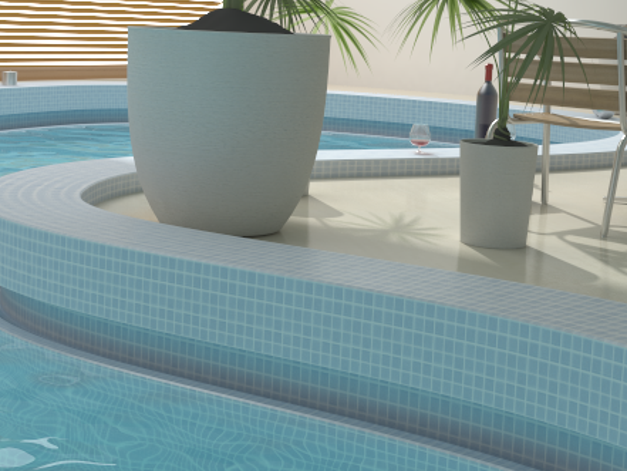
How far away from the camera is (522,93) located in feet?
15.4

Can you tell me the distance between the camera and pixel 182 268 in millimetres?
3211

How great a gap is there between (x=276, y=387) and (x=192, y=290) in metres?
0.32

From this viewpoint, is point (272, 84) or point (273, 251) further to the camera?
point (272, 84)

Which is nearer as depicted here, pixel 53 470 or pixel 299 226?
pixel 53 470

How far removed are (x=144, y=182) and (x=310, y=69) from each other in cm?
64

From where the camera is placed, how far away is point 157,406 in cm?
310

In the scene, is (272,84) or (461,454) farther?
(272,84)

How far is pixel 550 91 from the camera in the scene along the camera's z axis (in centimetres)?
460

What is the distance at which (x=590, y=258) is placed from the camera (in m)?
3.98

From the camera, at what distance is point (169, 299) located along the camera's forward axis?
10.6 ft

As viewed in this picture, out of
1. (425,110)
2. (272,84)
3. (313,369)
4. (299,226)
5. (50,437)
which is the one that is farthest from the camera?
(425,110)

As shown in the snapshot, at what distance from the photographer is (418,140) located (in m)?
6.02

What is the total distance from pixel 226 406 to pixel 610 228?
1985 millimetres

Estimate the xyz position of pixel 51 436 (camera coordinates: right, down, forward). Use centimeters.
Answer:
(-59, 45, 284)

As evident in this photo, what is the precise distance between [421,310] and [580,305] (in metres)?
0.36

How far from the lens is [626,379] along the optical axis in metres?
2.59

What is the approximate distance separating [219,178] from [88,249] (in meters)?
0.59

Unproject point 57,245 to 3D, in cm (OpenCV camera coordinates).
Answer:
(-70, 3, 345)

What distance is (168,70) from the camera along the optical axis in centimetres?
378

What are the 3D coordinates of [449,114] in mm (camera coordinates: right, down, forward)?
(1087, -968, 10138)

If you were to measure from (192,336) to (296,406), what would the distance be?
0.32m

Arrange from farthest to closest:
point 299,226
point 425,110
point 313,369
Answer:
point 425,110 → point 299,226 → point 313,369
